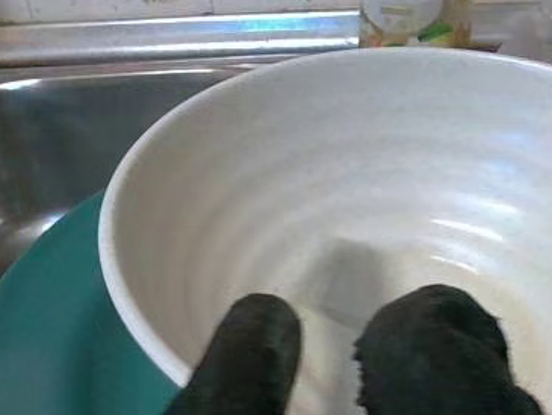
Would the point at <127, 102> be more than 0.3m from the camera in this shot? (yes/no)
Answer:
Yes.
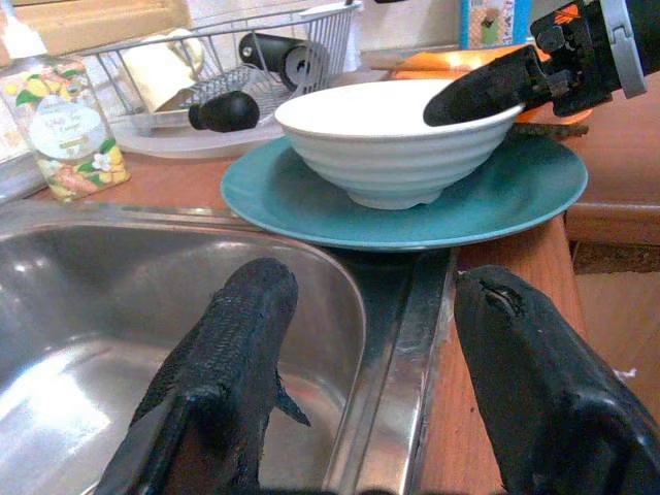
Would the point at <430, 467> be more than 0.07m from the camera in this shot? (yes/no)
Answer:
Yes.
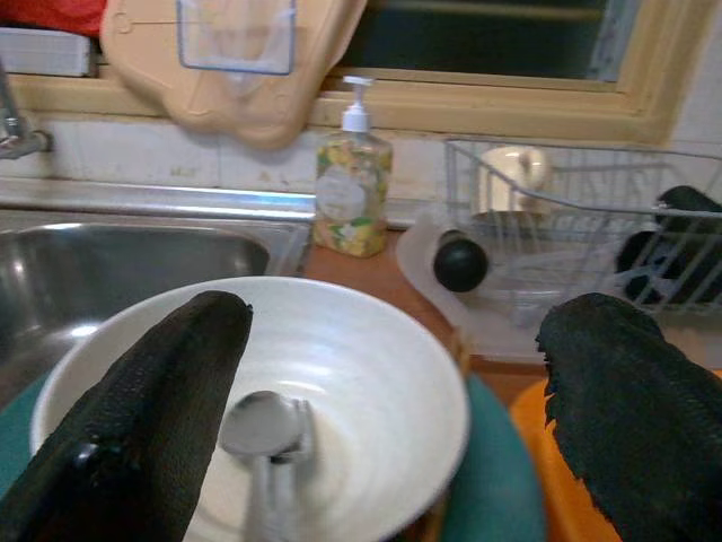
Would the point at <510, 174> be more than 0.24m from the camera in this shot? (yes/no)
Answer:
Yes.
